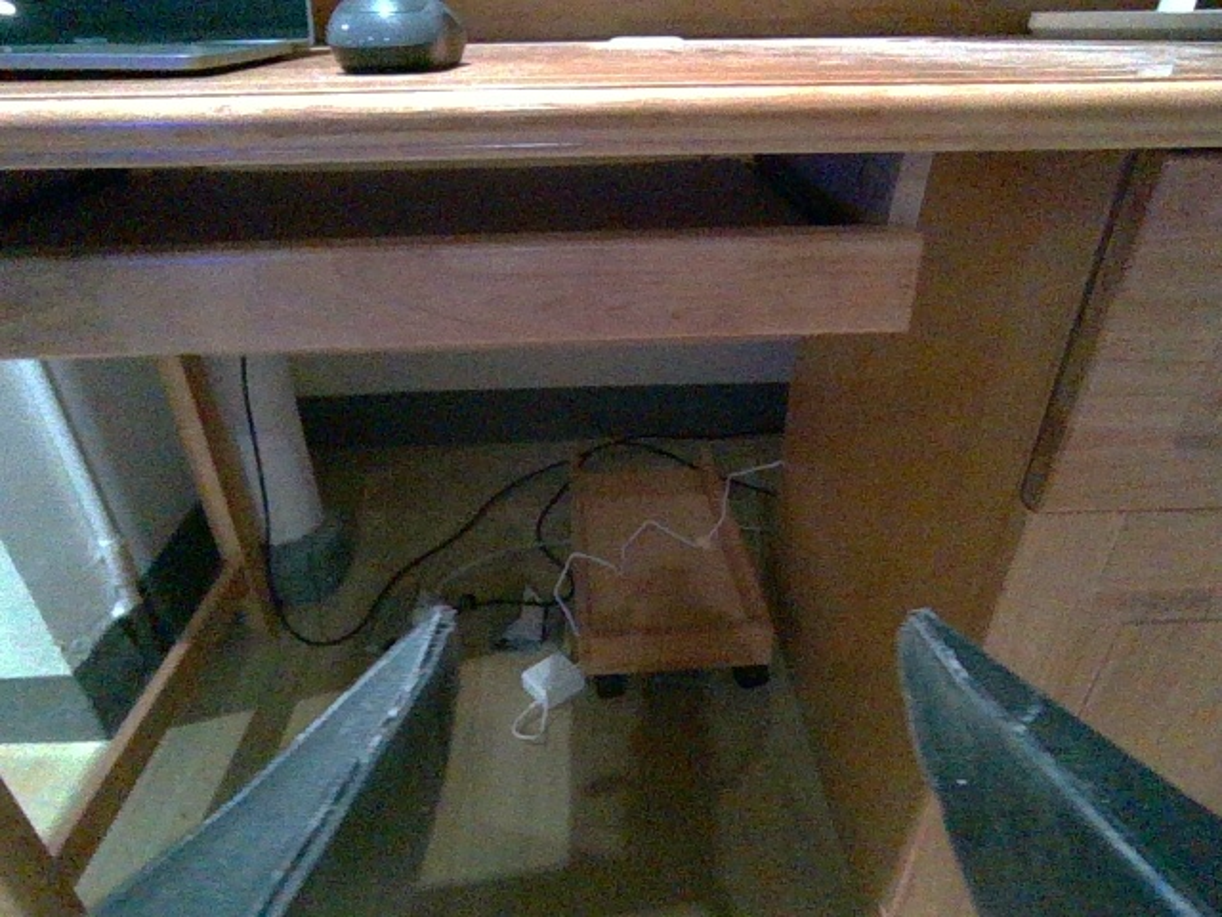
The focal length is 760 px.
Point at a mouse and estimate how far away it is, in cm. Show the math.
Position in the image: (394, 33)
Endpoints: (327, 37), (464, 37)
Size in the image = 464 - 327 = 137 px
Actual size ≈ 6.8 cm
Distance from the camera = focal length · actual size / size in the image = 760 · 6.8 / 137 = 37.7 cm
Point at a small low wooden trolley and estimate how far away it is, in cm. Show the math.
Position in the image: (667, 574)
Endpoints: (571, 573), (756, 562)
Size in the image = √((756 - 571)² + (573 - 562)²) = 185 px
Actual size ≈ 28.6 cm
Distance from the camera = focal length · actual size / size in the image = 760 · 28.6 / 185 = 117.5 cm
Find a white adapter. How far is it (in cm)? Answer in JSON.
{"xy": [552, 686], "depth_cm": 105.1}
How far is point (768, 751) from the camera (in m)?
0.96
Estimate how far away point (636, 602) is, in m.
1.13
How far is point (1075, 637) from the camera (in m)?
0.50
